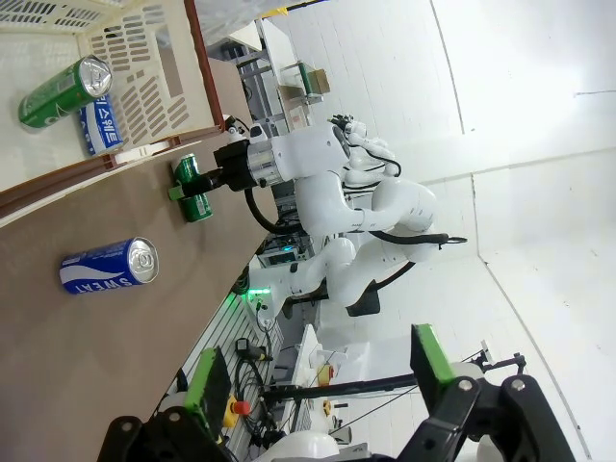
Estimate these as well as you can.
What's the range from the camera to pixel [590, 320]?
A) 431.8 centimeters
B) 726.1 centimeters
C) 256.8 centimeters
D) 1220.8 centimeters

C

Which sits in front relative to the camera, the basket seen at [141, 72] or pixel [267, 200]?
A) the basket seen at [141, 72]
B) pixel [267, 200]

A

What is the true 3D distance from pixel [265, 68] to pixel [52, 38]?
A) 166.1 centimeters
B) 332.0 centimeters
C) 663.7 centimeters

B

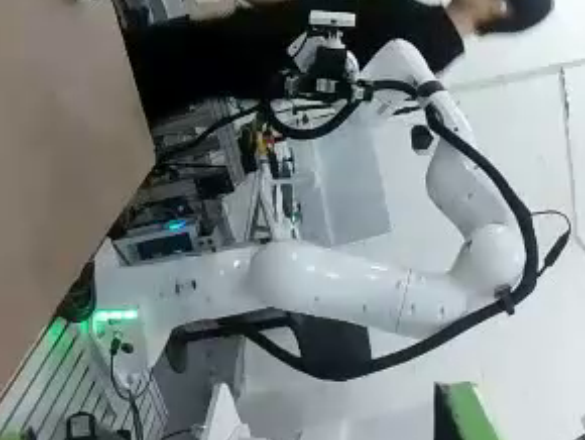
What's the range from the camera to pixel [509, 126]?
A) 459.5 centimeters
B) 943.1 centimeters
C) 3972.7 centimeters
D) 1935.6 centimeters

A

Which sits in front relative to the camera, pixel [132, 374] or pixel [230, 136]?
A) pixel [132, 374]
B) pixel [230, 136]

A

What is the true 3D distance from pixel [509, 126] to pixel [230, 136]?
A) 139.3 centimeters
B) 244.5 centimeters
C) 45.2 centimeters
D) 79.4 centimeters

B

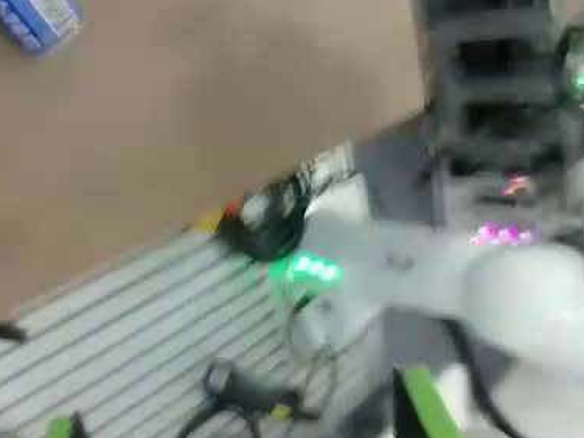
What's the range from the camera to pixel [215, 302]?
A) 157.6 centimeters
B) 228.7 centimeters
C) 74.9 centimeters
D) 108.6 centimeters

C

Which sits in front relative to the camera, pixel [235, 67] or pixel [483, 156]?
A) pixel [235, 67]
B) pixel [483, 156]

A

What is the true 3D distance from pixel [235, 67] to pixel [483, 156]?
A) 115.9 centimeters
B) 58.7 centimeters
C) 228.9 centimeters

C

